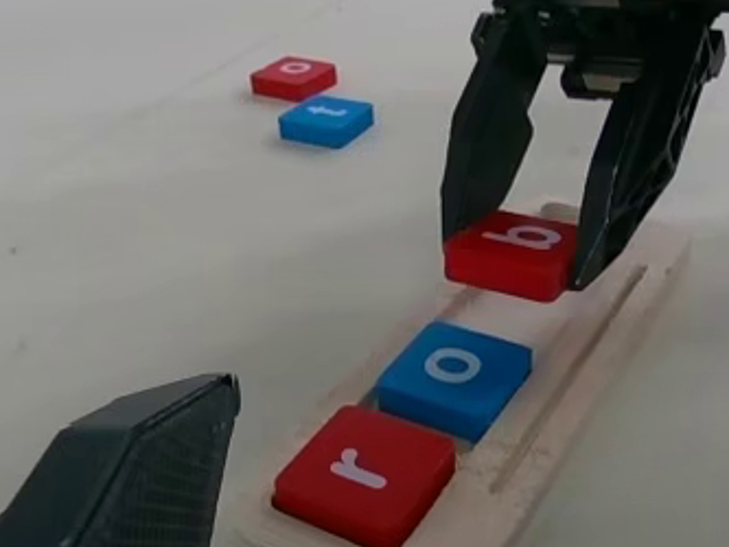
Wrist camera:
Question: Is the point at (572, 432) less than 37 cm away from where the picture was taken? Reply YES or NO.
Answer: YES

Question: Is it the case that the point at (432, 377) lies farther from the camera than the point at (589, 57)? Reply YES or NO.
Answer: NO

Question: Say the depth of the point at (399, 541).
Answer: About 16.1 cm.

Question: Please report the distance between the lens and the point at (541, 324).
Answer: That's 21.1 cm.

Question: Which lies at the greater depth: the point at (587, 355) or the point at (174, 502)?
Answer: The farther one is the point at (587, 355).

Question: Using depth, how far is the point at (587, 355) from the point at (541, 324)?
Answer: That's roughly 1.9 cm.

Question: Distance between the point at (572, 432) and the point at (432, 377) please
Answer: My estimate is 3.3 cm.

